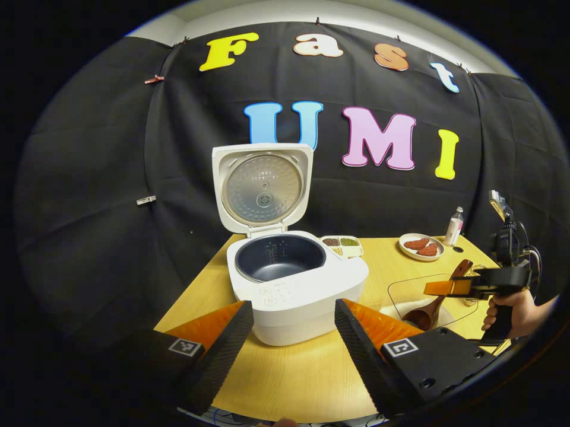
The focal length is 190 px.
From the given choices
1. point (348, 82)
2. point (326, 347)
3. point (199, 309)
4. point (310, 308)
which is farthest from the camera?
point (348, 82)

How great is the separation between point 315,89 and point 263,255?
30.16 inches

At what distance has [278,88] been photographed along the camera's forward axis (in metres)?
0.646

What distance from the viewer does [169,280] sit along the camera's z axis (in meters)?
0.837

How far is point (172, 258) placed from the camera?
857mm

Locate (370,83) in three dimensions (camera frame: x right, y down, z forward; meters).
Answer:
(0.371, -0.665, 0.593)

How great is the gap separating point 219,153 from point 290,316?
0.374 m

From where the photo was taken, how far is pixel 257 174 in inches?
17.20

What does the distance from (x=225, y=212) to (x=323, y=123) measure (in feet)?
1.877

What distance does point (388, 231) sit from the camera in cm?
82.7

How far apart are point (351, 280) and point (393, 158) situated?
0.703m

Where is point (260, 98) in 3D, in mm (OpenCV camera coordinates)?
(-107, -560, 668)

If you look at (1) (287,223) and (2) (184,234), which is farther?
(2) (184,234)

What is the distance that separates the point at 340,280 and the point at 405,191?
72.0 centimetres

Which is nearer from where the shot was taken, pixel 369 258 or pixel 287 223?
pixel 287 223

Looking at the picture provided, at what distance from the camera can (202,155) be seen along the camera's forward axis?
756 mm

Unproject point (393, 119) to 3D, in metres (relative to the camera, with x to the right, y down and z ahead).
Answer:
(0.476, -0.480, 0.643)

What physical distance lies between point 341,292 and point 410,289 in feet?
1.112

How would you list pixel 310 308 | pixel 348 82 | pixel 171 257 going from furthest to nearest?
pixel 171 257, pixel 348 82, pixel 310 308

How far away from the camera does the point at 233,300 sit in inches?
17.83

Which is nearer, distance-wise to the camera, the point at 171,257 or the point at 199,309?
the point at 199,309

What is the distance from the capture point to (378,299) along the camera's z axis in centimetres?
42.2

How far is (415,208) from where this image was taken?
0.774m
